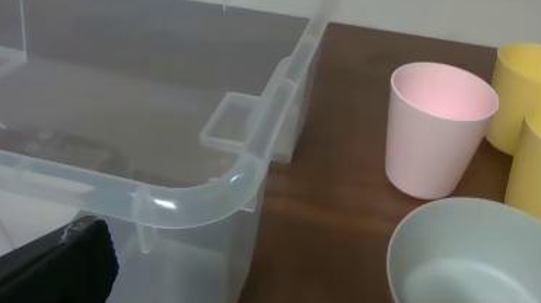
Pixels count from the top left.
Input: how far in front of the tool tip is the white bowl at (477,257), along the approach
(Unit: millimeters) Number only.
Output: 160
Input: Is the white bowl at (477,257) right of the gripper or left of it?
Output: right
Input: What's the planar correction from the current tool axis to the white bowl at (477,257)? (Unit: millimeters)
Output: right by 92, down by 153
